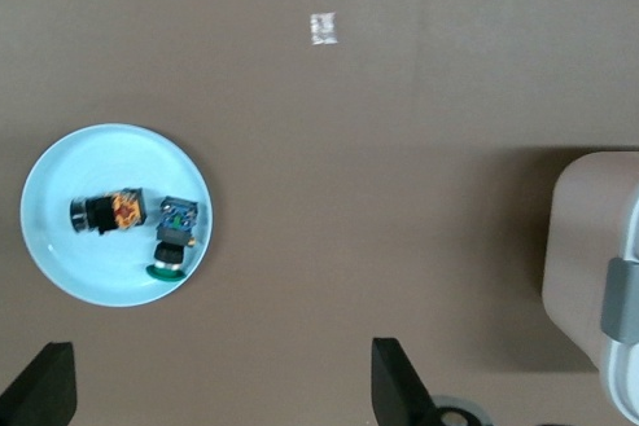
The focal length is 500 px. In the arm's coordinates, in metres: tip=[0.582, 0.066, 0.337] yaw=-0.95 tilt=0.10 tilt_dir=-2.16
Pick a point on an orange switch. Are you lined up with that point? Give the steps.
Orange switch: at (113, 213)
Where the gripper would land: (235, 158)
Error right in the picture ~ -0.117 m
Error up in the picture ~ -0.044 m
Picture right, in the arm's axes = (cos(yaw), sin(yaw)) = (cos(-0.95), sin(-0.95)) = (0.582, -0.813)
Picture up, in the arm's axes = (-sin(yaw), cos(yaw)) = (0.813, 0.582)
Move = error right * picture right + error up * picture up = -0.117 * (0.582, -0.813) + (-0.044) * (0.813, 0.582) = (-0.104, 0.070) m
Target = tip + move = (0.582, 0.066) + (-0.104, 0.070) = (0.478, 0.136) m
Distance to move = sqrt((-0.104)**2 + 0.070**2) = 0.125 m
Lined up (within 0.02 m)? 0.125 >= 0.02, so no
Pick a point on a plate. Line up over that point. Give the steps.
Plate: at (100, 166)
Where the gripper would land: (235, 158)
Error right in the picture ~ -0.134 m
Error up in the picture ~ -0.004 m
Picture right, in the arm's axes = (cos(yaw), sin(yaw)) = (cos(-0.95), sin(-0.95)) = (0.582, -0.813)
Picture up, in the arm's axes = (-sin(yaw), cos(yaw)) = (0.813, 0.582)
Move = error right * picture right + error up * picture up = -0.134 * (0.582, -0.813) + (-0.004) * (0.813, 0.582) = (-0.081, 0.107) m
Target = tip + move = (0.582, 0.066) + (-0.081, 0.107) = (0.501, 0.173) m
Distance to move = sqrt((-0.081)**2 + 0.107**2) = 0.134 m
Lined up before moving (within 0.02 m)? 0.134 >= 0.02, so no
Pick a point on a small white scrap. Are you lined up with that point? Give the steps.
Small white scrap: at (322, 29)
Where the gripper would land: (235, 158)
Error right in the picture ~ 0.088 m
Error up in the picture ~ 0.125 m
Picture right, in the arm's axes = (cos(yaw), sin(yaw)) = (cos(-0.95), sin(-0.95)) = (0.582, -0.813)
Picture up, in the arm's axes = (-sin(yaw), cos(yaw)) = (0.813, 0.582)
Move = error right * picture right + error up * picture up = 0.088 * (0.582, -0.813) + 0.125 * (0.813, 0.582) = (0.153, 0.001) m
Target = tip + move = (0.582, 0.066) + (0.153, 0.001) = (0.735, 0.067) m
Distance to move = sqrt(0.153**2 + 0.001**2) = 0.153 m
Lined up (within 0.02 m)? 0.153 >= 0.02, so no
